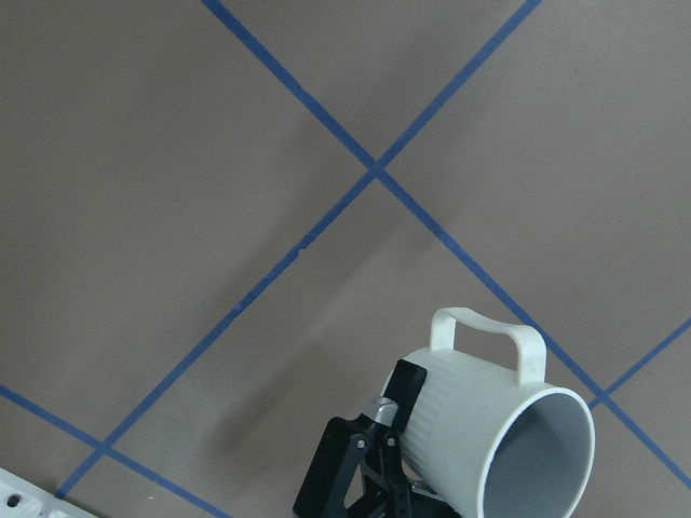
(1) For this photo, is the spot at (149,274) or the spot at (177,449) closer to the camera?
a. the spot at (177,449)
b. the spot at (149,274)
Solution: b
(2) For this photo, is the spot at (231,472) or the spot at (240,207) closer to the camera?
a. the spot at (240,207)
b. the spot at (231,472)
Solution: a
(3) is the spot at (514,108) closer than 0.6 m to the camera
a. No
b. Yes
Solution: b
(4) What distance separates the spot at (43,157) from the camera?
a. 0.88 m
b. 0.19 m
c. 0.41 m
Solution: c
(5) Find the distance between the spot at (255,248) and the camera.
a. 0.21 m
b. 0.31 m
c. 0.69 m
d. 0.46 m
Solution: d
